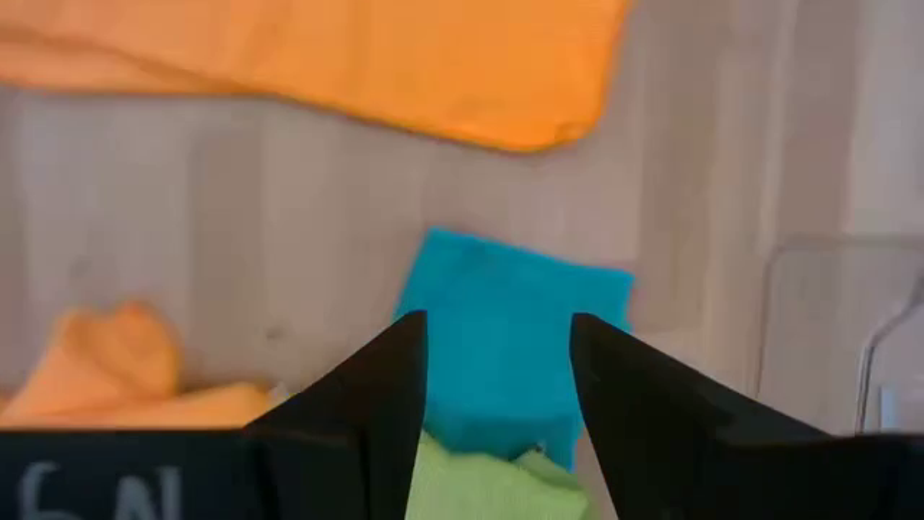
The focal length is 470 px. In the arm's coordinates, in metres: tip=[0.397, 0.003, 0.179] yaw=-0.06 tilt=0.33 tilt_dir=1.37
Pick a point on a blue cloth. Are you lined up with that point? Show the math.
Blue cloth: at (498, 295)
Spot straight below the gripper: (464, 280)
Error right in the picture ~ 0.021 m
Error up in the picture ~ -0.010 m
Picture right, in the arm's axes = (cos(yaw), sin(yaw)) = (cos(-0.06), sin(-0.06)) = (0.998, -0.060)
Picture up, in the arm's axes = (-sin(yaw), cos(yaw)) = (0.060, 0.998)
Move = error right * picture right + error up * picture up = 0.021 * (0.998, -0.060) + (-0.010) * (0.060, 0.998) = (0.020, -0.011) m
New position = tip + move = (0.397, 0.003) + (0.020, -0.011) = (0.417, -0.008) m
Distance to move = sqrt(0.020**2 + (-0.011)**2) = 0.023 m
Lined up (within 0.02 m)? 0.023 >= 0.02, so no
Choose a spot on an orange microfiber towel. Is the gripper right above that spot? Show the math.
Orange microfiber towel: at (477, 71)
Spot straight below the gripper: (464, 280)
Error right in the picture ~ 0.006 m
Error up in the picture ~ 0.128 m
Picture right, in the arm's axes = (cos(yaw), sin(yaw)) = (cos(-0.06), sin(-0.06)) = (0.998, -0.060)
Picture up, in the arm's axes = (-sin(yaw), cos(yaw)) = (0.060, 0.998)
Move = error right * picture right + error up * picture up = 0.006 * (0.998, -0.060) + 0.128 * (0.060, 0.998) = (0.014, 0.127) m
New position = tip + move = (0.397, 0.003) + (0.014, 0.127) = (0.411, 0.130) m
Distance to move = sqrt(0.014**2 + 0.127**2) = 0.128 m
Lined up (within 0.02 m)? 0.128 >= 0.02, so no
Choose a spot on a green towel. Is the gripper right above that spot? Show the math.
Green towel: at (469, 486)
Spot straight below the gripper: (464, 280)
Error right in the picture ~ 0.001 m
Error up in the picture ~ -0.107 m
Picture right, in the arm's axes = (cos(yaw), sin(yaw)) = (cos(-0.06), sin(-0.06)) = (0.998, -0.060)
Picture up, in the arm's axes = (-sin(yaw), cos(yaw)) = (0.060, 0.998)
Move = error right * picture right + error up * picture up = 0.001 * (0.998, -0.060) + (-0.107) * (0.060, 0.998) = (-0.005, -0.107) m
New position = tip + move = (0.397, 0.003) + (-0.005, -0.107) = (0.392, -0.104) m
Distance to move = sqrt((-0.005)**2 + (-0.107)**2) = 0.107 m
Lined up (within 0.02 m)? 0.107 >= 0.02, so no
